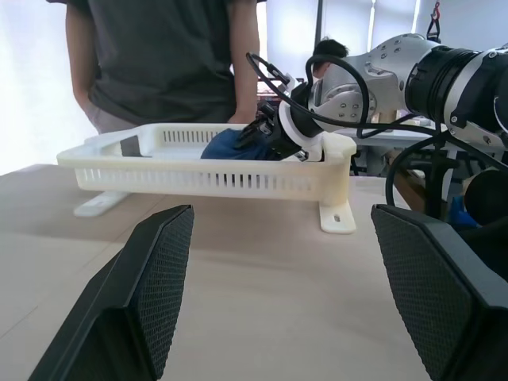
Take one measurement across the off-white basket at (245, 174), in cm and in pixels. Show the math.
True size ~ 38.8 cm
Edge pixels: (57, 157), (348, 184)
Size in pixels = sqrt((348 - 57)**2 + (184 - 157)**2) = 292 px
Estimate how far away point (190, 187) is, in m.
0.37
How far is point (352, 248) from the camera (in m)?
0.35
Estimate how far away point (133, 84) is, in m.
0.78
